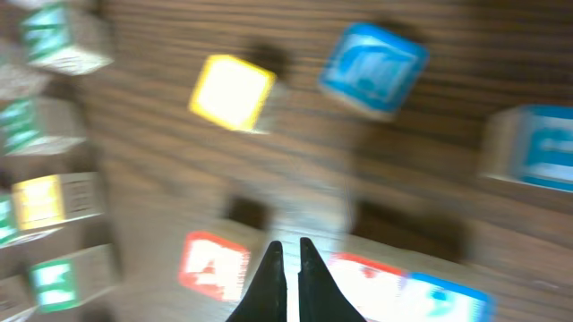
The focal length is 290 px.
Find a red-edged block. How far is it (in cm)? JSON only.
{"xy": [216, 258], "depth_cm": 14.3}
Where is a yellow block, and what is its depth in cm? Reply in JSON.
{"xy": [235, 83], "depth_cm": 13.9}
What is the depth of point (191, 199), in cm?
18.1
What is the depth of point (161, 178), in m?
0.187
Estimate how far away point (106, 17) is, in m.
0.199
